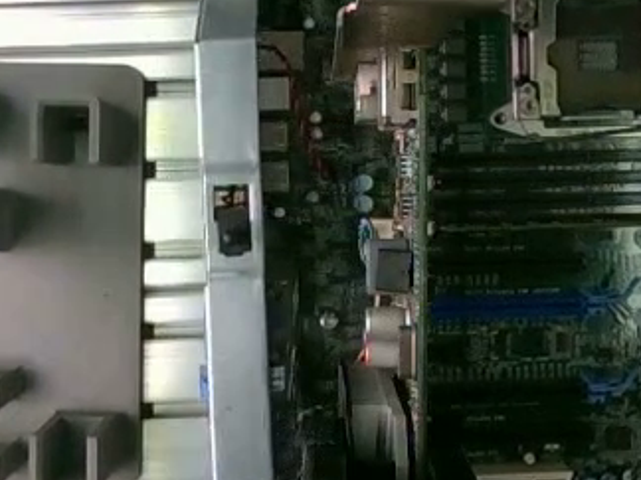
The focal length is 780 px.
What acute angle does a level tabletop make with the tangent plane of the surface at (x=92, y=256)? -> About 2°
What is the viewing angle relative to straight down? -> About 4°
